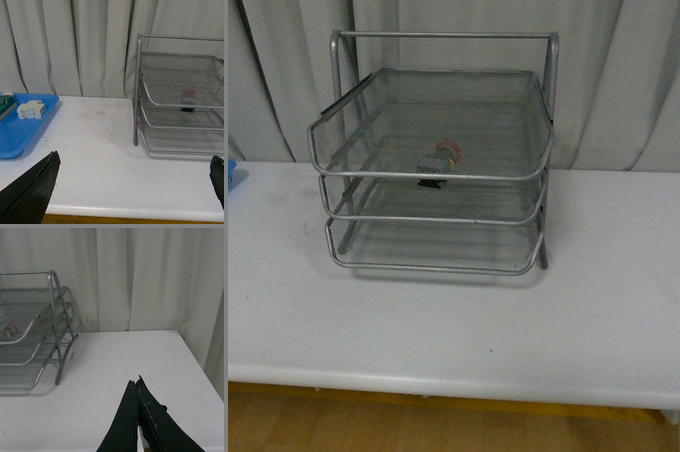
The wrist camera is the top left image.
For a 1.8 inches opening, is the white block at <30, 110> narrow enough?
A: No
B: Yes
A
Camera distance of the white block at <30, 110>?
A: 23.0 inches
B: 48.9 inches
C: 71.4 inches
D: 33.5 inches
A
